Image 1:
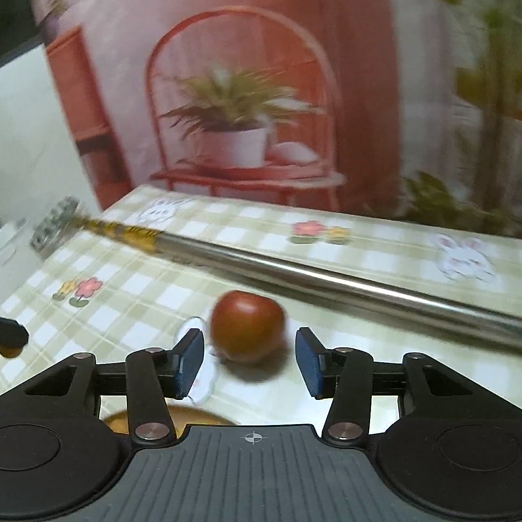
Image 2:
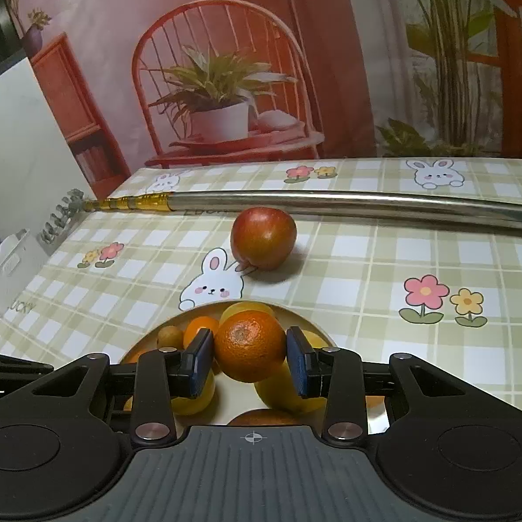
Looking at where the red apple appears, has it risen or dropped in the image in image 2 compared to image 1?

Risen.

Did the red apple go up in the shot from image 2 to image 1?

No.

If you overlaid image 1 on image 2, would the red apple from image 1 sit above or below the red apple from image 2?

Below.

